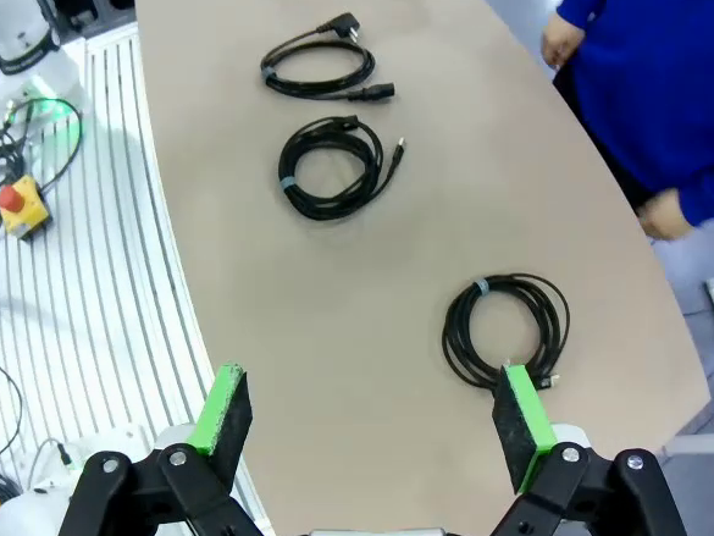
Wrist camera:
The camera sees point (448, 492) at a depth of 16.4 inches.
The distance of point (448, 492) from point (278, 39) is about 25.4 inches.
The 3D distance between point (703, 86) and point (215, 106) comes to 27.2 inches.
